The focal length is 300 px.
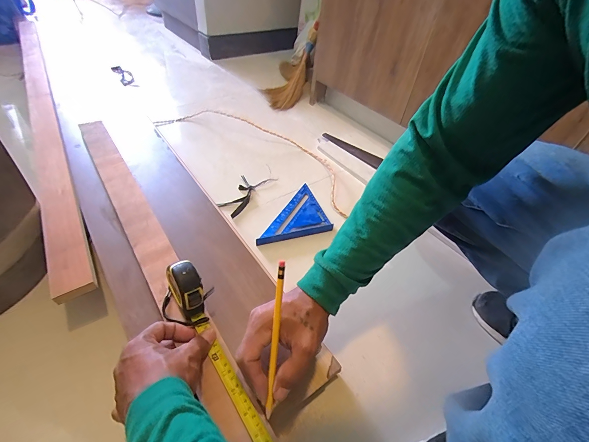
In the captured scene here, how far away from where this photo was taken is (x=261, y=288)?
51.4 centimetres

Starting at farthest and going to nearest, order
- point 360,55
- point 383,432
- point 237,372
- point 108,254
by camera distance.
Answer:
point 360,55
point 108,254
point 383,432
point 237,372

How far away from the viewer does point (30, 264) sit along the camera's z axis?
0.533 metres

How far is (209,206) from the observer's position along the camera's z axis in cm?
62.6

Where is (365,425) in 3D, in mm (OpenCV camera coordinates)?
(106, 307, 456)

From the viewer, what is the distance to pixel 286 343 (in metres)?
0.342

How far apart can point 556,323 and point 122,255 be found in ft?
1.874

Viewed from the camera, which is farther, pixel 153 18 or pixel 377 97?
pixel 153 18

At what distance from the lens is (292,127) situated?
1.041m

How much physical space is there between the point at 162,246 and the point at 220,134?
55.9cm

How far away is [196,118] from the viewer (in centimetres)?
101.1

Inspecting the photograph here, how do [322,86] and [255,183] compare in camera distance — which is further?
[322,86]

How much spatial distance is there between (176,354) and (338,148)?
756 millimetres

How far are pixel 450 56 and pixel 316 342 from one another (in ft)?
2.342

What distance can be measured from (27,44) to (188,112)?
69.1cm

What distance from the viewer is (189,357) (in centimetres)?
32.9

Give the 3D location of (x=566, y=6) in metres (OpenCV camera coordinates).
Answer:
(0.189, -0.149, 0.210)

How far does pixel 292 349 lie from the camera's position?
33.6 centimetres

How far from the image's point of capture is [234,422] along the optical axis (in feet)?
1.144

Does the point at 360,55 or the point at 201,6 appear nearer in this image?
the point at 360,55

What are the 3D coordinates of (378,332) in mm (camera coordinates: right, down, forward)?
(147, 195, 528)

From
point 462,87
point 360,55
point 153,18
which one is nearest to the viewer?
point 462,87

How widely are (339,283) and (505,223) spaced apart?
234 millimetres
